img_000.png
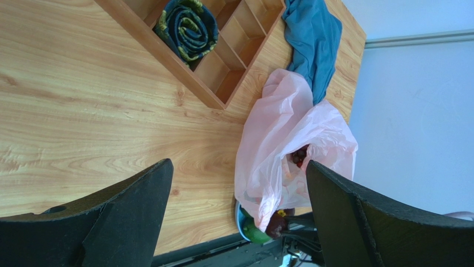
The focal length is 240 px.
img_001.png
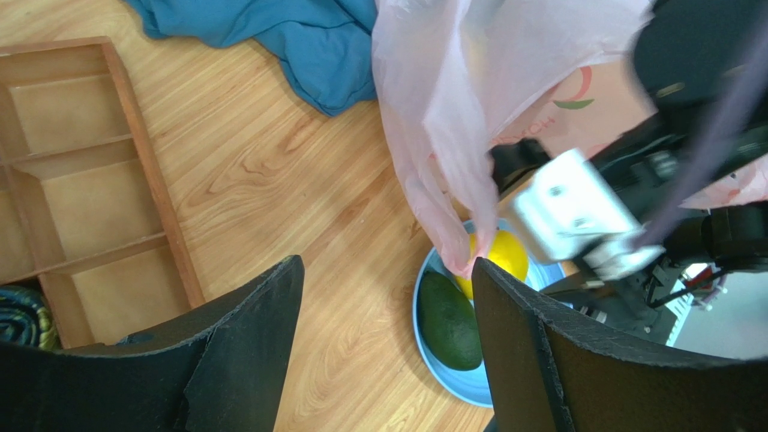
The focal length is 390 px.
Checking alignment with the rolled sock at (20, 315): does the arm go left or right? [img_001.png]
left
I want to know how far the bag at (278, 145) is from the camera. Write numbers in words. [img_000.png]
four hundred twelve millimetres
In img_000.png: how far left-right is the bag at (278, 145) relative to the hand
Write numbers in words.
sixty-five millimetres to the right
